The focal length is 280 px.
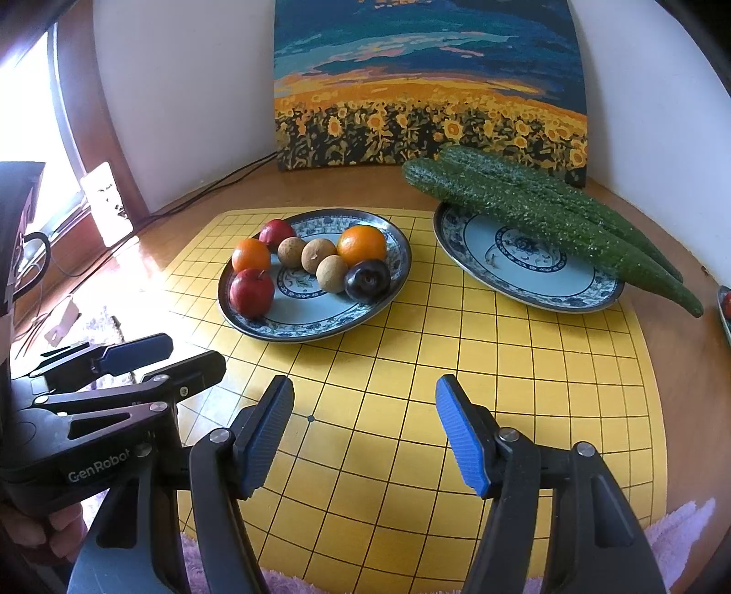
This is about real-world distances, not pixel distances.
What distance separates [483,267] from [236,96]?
0.510m

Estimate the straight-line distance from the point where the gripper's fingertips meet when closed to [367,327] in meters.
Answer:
0.053

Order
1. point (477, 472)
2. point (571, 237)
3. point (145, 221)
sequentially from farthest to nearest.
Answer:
point (145, 221) → point (571, 237) → point (477, 472)

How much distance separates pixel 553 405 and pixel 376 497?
0.107 metres

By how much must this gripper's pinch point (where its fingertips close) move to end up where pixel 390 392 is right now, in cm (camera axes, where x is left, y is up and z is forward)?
(-1.2, -0.9, 1.7)

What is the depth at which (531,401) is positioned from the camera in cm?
12.9

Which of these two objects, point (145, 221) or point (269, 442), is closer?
point (269, 442)

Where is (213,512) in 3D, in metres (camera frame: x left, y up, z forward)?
(0.034, -0.045, 0.043)

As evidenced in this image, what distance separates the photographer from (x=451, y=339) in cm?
16.4

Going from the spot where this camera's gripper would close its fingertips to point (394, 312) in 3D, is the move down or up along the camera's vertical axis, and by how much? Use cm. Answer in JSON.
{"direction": "up", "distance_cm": 3.3}

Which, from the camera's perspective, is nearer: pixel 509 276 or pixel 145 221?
pixel 509 276

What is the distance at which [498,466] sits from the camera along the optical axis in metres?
0.064

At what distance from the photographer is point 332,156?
15.09 inches

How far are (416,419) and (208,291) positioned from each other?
0.656ft

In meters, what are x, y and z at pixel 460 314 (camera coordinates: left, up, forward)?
(-0.062, -0.005, 0.176)

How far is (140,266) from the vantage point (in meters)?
0.285

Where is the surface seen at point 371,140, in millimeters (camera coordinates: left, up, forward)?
(-9, 242, 360)

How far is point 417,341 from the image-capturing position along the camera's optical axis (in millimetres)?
167

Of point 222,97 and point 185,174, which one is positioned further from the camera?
point 185,174

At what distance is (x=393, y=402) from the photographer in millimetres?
142

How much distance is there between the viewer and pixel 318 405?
0.144 m

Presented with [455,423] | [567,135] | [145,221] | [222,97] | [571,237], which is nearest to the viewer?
[455,423]

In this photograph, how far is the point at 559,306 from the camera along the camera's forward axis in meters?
0.150

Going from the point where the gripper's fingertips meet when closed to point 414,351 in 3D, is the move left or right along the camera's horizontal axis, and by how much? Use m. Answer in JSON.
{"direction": "right", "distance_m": 0.027}

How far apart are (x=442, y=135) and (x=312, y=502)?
42.5cm

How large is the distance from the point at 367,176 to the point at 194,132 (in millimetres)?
354

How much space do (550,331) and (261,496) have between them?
0.647 feet
